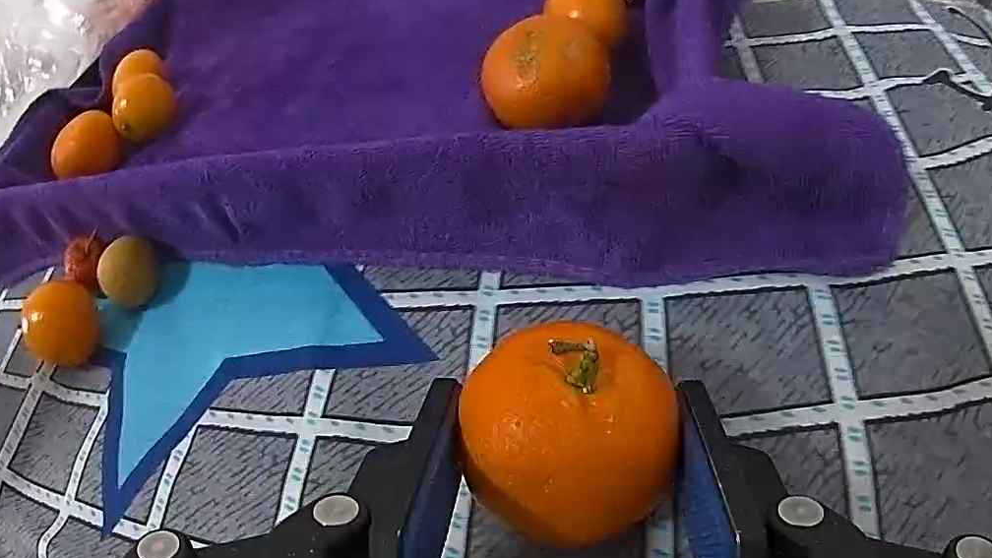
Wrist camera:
Q: In standard image coordinates, is the x value of the blue star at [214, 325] greater than half the image width?
A: no
Q: With the gripper at the image centre, which of its sides is less likely to bump the purple towel at [335, 129], right or left?
A: right
Q: If you extend the line from the blue star through the bigger mandarin at [569, 435] beyond the bigger mandarin at [569, 435], does it keep heading right or left horizontally?
A: right
Q: A robot ignoring depth compares the image sizes of the blue star and the bigger mandarin at [569, 435]. Would it overestimate or underestimate the true size of the bigger mandarin at [569, 435] relative to the blue star?
A: overestimate
Q: If a grayscale depth render shows close things white and distant things black, which would be whiter, the blue star or the bigger mandarin at [569, 435]?
A: the bigger mandarin
